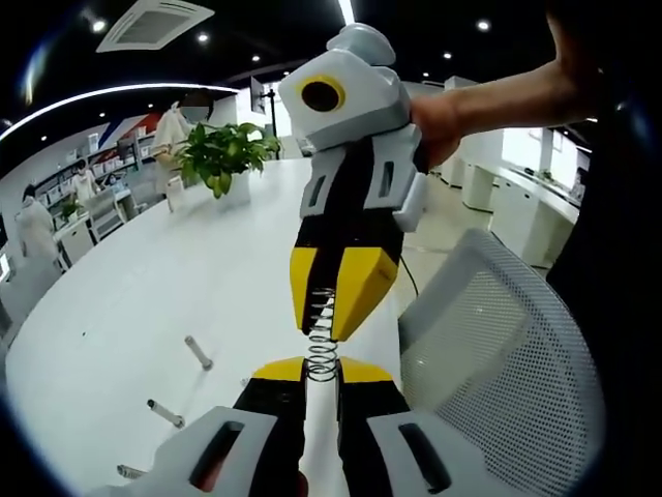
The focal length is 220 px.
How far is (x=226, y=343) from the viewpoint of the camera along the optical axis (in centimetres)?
26.7

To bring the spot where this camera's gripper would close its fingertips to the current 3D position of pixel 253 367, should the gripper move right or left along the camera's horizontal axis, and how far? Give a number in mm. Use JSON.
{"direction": "left", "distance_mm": 93}

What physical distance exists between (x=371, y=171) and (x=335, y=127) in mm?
38

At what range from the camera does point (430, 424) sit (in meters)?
0.047

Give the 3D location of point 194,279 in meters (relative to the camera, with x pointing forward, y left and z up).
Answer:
(0.388, 0.266, -0.042)

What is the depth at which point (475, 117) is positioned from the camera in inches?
5.60

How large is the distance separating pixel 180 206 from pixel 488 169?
140.75 inches

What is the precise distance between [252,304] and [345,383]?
28.3cm

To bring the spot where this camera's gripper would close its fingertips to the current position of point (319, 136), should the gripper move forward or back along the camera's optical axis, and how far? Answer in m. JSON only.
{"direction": "forward", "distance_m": 0.022}

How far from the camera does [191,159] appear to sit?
0.572m

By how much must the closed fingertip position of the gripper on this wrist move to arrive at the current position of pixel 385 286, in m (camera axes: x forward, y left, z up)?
(-0.013, -0.025, 0.045)

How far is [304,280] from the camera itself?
0.387 ft

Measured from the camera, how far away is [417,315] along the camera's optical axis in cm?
27.8

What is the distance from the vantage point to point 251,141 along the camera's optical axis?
61.6cm

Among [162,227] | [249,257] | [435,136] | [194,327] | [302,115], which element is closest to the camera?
[302,115]

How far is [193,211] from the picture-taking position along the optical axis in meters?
0.747

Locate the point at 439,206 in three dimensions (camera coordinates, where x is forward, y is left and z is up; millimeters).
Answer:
(2973, -1738, 797)

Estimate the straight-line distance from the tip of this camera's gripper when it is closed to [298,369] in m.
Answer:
0.030

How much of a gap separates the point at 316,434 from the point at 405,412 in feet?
0.571

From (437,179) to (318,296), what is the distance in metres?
5.641

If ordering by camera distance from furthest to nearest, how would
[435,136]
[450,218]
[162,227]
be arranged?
[450,218]
[162,227]
[435,136]

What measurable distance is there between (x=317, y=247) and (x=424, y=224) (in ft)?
8.714

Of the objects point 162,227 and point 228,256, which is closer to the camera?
point 228,256

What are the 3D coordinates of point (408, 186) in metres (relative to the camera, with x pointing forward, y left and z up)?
(0.101, -0.042, 0.036)

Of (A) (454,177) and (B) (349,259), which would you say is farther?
(A) (454,177)

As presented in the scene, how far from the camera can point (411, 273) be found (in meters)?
1.674

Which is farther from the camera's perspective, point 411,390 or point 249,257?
point 249,257
